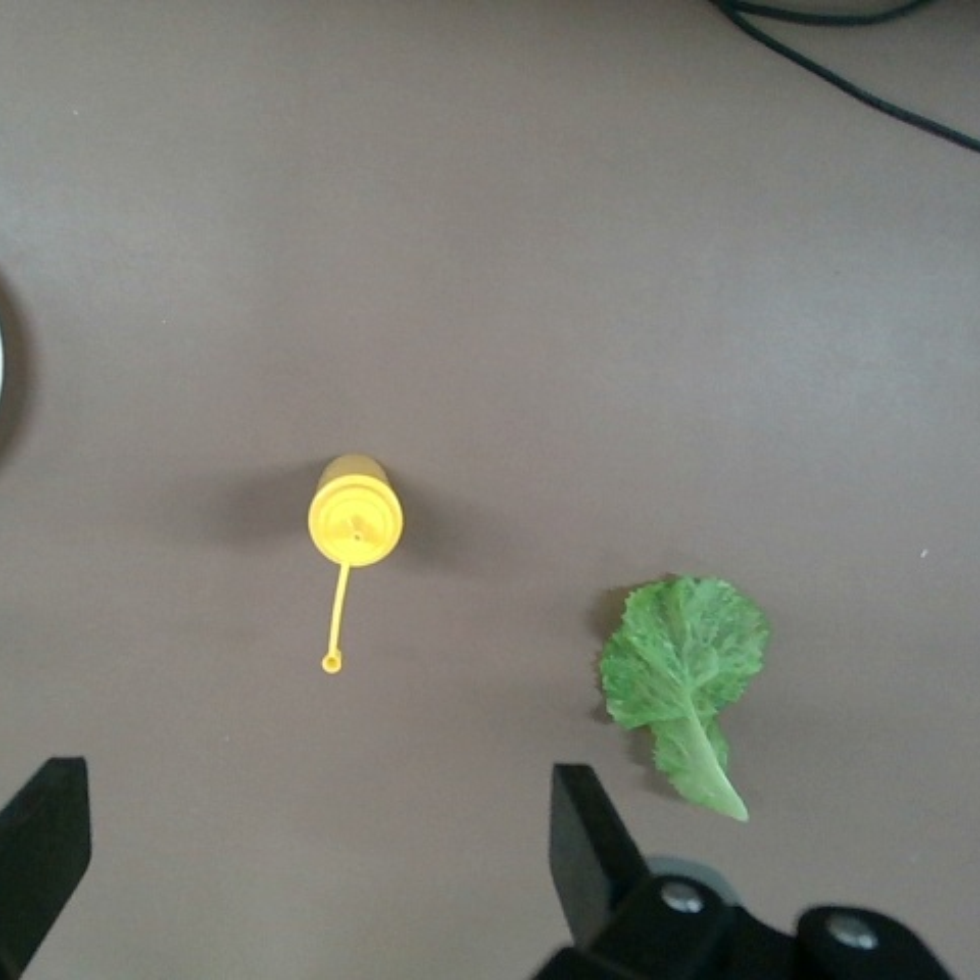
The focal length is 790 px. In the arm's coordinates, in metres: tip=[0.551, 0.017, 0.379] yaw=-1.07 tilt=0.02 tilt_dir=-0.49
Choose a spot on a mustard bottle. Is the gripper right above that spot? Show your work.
Mustard bottle: pixel (356, 513)
Where the gripper would land: (346, 563)
Gap right in the picture ≈ 0.005 m
Gap up in the picture ≈ 0.025 m
Picture right, in the arm's axes = (cos(yaw), sin(yaw)) = (cos(-1.07), sin(-1.07)) = (0.480, -0.877)
Picture up, in the arm's axes = (-sin(yaw), cos(yaw)) = (0.877, 0.480)
Move = gap right · picture right + gap up · picture up = 0.005 · (0.480, -0.877) + 0.025 · (0.877, 0.480) = (0.024, 0.008) m
Goal = tip + move = (0.551, 0.017) + (0.024, 0.008) = (0.575, 0.025) m
Length of the move = √(0.024² + 0.008²) = 0.025 m
Lined up (within 0.02 m)? 0.025 ≥ 0.02, so no
